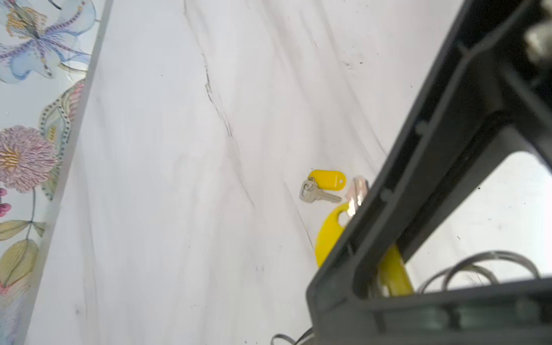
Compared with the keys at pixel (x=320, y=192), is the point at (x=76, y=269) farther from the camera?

Yes.

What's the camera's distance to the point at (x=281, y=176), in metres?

About 0.444 m.

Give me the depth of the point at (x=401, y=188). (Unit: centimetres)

About 6.5 cm.

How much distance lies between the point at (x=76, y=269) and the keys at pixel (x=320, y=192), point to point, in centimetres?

About 36.7 cm.

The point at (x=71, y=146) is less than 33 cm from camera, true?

No.

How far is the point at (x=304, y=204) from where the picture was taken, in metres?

About 0.420 m.

